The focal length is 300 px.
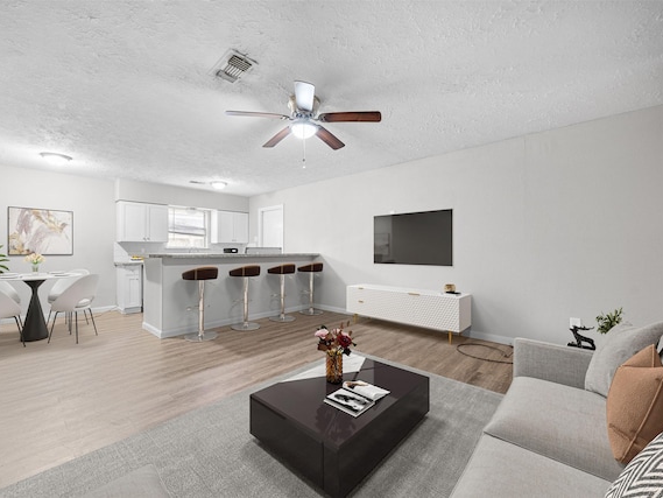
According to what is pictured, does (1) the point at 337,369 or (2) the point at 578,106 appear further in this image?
(2) the point at 578,106

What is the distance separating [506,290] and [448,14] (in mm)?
3259

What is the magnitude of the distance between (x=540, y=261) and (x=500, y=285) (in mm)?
525

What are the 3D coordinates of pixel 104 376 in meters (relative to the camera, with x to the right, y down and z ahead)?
(-2.13, 1.19, 2.72)

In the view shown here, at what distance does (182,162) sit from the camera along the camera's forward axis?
467 cm

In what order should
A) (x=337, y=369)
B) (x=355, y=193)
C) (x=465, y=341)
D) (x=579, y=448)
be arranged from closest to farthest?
(x=579, y=448), (x=337, y=369), (x=465, y=341), (x=355, y=193)

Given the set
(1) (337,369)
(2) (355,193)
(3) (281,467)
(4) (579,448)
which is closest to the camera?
(4) (579,448)

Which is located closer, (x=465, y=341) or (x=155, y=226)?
(x=465, y=341)

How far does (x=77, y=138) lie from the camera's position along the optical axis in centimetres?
356

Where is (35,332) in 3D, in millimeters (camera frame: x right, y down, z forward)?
(-3833, 1086, 3722)

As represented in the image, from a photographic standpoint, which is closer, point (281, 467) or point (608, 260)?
point (281, 467)

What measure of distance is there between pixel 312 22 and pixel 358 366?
2358mm

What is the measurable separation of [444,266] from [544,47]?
284 centimetres

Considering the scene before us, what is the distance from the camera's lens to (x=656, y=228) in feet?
10.3

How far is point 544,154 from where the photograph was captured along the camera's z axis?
12.1ft

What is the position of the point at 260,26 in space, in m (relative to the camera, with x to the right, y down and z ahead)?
(-0.45, -1.40, 1.88)

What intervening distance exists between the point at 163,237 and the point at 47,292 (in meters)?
2.10

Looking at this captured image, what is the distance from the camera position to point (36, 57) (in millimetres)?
2088

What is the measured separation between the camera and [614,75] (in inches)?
101

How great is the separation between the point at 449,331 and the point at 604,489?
3067 mm

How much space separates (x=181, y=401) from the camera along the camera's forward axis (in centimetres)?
231

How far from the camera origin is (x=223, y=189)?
21.7ft

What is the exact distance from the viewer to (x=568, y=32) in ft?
6.72
